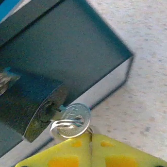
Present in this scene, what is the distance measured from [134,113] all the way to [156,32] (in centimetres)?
11.5

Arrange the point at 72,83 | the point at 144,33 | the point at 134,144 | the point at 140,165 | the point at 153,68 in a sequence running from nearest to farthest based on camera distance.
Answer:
the point at 140,165 → the point at 72,83 → the point at 134,144 → the point at 153,68 → the point at 144,33

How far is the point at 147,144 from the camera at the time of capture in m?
0.20

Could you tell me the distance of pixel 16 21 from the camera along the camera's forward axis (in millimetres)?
137

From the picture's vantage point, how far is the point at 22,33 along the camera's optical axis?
0.447 ft

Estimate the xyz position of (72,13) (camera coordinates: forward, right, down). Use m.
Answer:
(0.134, -0.007, -0.048)

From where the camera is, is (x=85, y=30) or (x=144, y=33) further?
(x=144, y=33)

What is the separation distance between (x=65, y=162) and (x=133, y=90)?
0.572 ft

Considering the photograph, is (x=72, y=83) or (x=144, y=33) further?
(x=144, y=33)

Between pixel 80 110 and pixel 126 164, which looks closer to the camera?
pixel 126 164

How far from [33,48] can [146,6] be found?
22.5cm

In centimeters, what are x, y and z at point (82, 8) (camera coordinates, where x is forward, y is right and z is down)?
(13.4, -0.1, -5.1)

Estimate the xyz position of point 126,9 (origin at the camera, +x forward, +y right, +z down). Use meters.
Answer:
(0.309, 0.068, -0.117)

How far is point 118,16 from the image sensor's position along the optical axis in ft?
1.01

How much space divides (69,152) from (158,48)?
8.34 inches

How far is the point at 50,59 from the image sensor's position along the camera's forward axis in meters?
0.13

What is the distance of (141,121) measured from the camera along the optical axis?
8.42 inches

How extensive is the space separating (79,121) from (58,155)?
22 mm

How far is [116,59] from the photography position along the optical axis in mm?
129

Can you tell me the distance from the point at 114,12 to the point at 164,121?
19.4 cm

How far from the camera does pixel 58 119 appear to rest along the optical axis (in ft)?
0.31

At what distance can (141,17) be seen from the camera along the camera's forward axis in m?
0.29

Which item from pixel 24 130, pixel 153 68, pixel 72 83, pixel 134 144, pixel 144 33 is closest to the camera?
pixel 24 130
